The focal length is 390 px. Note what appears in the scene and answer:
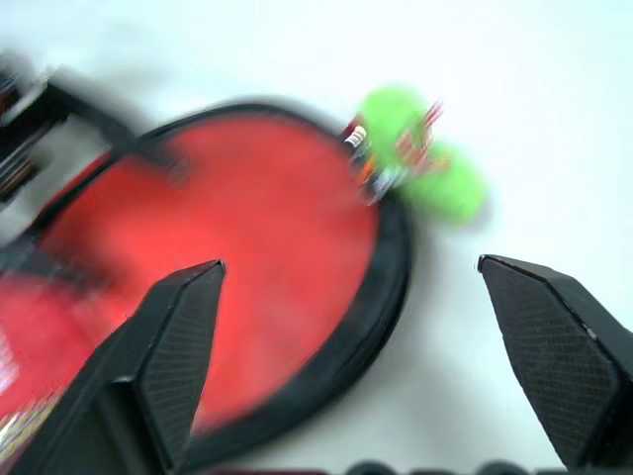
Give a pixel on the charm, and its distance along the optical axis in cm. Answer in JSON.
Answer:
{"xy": [415, 159], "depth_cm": 18.9}

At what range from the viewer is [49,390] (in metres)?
0.155

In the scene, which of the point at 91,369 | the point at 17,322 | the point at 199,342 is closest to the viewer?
the point at 91,369

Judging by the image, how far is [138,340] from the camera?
6.4 centimetres

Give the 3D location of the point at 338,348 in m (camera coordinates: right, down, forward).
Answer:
(0.011, 0.046, 0.158)

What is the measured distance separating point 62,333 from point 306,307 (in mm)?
105

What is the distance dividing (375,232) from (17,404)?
0.539ft

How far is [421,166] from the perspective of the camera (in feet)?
0.637

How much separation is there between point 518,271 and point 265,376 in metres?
0.106

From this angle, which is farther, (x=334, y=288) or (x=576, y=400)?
(x=334, y=288)

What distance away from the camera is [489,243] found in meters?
0.197

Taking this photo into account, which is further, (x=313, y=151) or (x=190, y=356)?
(x=313, y=151)

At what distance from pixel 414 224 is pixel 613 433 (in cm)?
14.6

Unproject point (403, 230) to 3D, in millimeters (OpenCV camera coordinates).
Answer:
(43, -2, 182)

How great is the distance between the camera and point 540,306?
7.8 centimetres

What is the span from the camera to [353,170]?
0.200 meters

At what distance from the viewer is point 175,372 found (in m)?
0.070

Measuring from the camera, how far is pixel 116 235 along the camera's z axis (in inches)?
7.69
